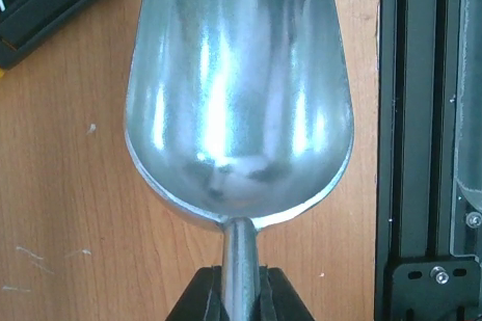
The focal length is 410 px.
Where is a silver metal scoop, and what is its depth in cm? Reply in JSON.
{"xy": [240, 109], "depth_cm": 11.3}
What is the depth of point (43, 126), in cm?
28.2
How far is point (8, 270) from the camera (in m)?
0.29
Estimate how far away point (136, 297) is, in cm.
30.1
